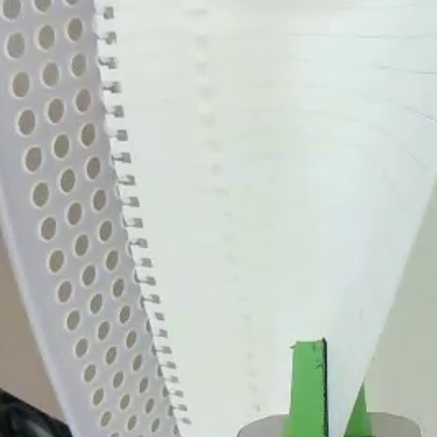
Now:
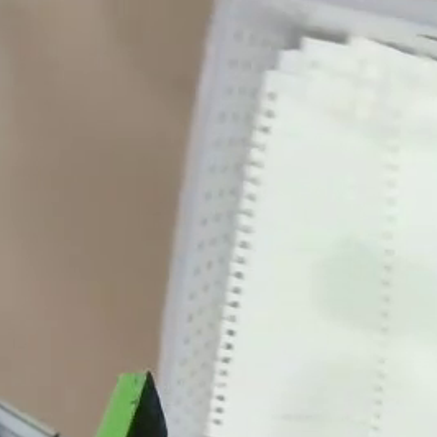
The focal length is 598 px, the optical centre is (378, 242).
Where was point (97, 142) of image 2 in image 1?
out of view
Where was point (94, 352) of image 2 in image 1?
hidden
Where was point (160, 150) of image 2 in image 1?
hidden
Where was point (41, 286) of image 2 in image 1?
[2, 276]
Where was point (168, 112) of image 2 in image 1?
hidden
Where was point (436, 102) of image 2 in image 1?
out of view
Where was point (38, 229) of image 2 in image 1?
out of view
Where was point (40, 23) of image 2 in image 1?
out of view
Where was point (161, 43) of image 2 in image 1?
out of view
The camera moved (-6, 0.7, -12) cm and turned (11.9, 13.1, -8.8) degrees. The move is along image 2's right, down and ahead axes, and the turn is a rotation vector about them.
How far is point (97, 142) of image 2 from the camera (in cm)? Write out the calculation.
Match in image 1: out of view, so can't triangulate
Depth ≈ 32.7 cm
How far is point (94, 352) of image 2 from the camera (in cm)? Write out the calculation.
Match in image 1: hidden, so can't triangulate
Depth ≈ 35.9 cm
